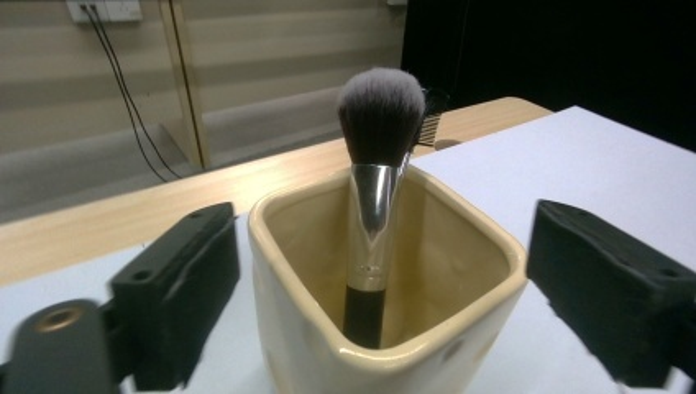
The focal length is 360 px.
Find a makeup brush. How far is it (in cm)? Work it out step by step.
Location: (380, 97)
Edge pixels: (381, 69), (381, 325)
Size in the image = 325 − 69 = 256 px
Physical size ≈ 10.2 cm
Distance from the camera = focal length × physical size / size in the image = 360 × 10.2 / 256 = 14.3 cm
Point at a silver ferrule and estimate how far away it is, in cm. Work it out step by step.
Location: (375, 179)
Edge pixels: (365, 288), (378, 166)
Size in the image = √((378 − 365)² + (288 − 166)²) = 123 px
Physical size ≈ 4.9 cm
Distance from the camera = focal length × physical size / size in the image = 360 × 4.9 / 123 = 14.3 cm
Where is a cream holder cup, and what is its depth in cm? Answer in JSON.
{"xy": [457, 279], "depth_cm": 15.4}
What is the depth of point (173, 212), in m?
0.313
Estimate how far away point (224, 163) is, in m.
1.533
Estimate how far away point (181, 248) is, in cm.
7.1
